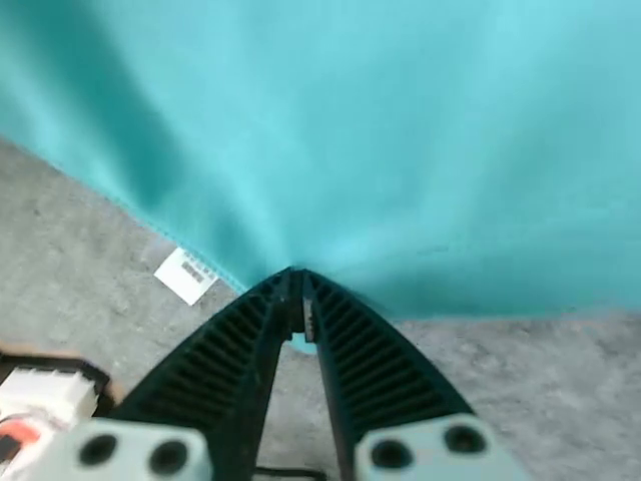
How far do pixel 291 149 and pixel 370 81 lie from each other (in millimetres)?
25

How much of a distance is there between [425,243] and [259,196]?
0.149ft

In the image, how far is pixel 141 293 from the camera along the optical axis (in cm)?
17.0

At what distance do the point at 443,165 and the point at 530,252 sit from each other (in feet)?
0.106

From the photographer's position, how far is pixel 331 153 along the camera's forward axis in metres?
0.108

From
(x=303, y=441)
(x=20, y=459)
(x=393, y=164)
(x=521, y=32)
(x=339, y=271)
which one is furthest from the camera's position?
(x=20, y=459)

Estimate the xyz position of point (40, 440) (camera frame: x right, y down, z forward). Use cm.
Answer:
(-14.7, 11.0, 24.3)

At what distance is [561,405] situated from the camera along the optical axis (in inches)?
5.91

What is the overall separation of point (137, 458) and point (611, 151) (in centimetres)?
10.4

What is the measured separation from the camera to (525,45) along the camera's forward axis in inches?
3.32

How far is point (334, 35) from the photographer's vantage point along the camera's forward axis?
0.091 meters

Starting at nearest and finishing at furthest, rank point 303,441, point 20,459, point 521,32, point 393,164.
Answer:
point 521,32 < point 393,164 < point 303,441 < point 20,459

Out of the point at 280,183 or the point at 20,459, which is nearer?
the point at 280,183

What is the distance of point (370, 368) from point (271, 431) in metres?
0.145

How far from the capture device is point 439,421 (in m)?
0.079

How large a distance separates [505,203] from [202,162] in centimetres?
7.6

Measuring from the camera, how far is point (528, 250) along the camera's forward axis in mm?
112

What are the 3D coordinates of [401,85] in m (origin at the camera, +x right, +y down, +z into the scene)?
(0.018, -0.031, 0.095)

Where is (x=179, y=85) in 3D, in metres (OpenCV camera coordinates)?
(-0.032, -0.035, 0.107)

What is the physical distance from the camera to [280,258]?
0.134 metres

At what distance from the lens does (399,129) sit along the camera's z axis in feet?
0.331

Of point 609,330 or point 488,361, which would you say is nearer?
point 609,330

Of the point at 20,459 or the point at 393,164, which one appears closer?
the point at 393,164
